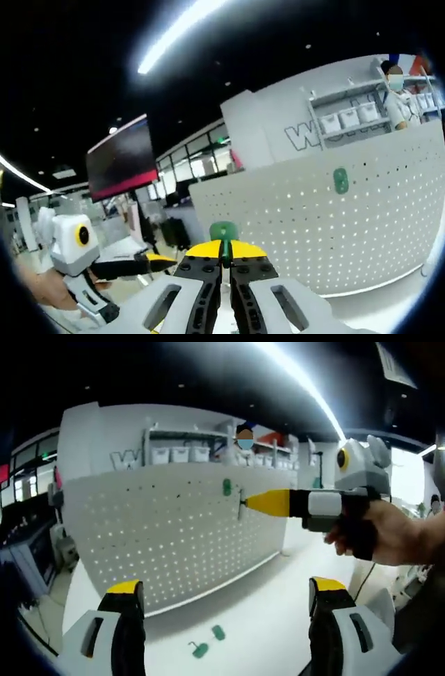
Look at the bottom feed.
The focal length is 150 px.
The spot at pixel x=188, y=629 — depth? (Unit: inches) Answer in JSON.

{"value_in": 10.8}

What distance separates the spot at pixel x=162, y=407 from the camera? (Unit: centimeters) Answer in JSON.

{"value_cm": 218.8}

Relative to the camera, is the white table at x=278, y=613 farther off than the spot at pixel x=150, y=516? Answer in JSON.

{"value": true}

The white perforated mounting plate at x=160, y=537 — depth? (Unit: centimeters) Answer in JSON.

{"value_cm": 28.8}

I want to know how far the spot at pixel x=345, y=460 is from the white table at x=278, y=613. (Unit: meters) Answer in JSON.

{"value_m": 0.392}

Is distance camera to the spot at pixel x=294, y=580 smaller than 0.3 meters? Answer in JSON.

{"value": false}

